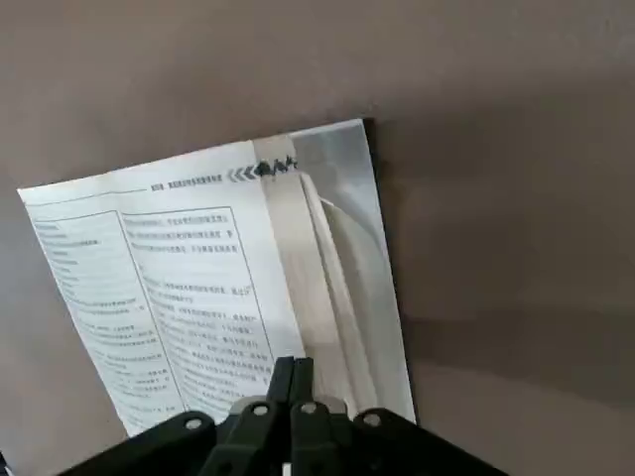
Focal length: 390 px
[request] What distance is there between pixel (54, 79) and pixel (106, 17), in inches? Format: JSON
[reply] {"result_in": 3.5}
[request] Quick one: depth of pixel (106, 17), in inches? Format: JSON
[reply] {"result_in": 8.8}
[request] What's the camera's distance to pixel (54, 79), in inches? Format: JSON
[reply] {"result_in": 10.9}
[request] What's the length of the vector from pixel (496, 428) to pixel (357, 134), in inches? Format: JSON
[reply] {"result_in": 5.6}
[request] Distance from pixel (110, 267) to pixel (48, 68), in inches? Format: JSON
[reply] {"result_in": 6.1}
[request] Which has the lower depth value, pixel (110, 267) or pixel (496, 428)? Format: JSON
[reply] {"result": "pixel (496, 428)"}
[request] between pixel (357, 134) and pixel (48, 68) which is further from camera
Format: JSON
[reply] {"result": "pixel (48, 68)"}
[request] Estimate depth: pixel (400, 145). [inches] Format: JSON
[reply] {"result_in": 5.9}
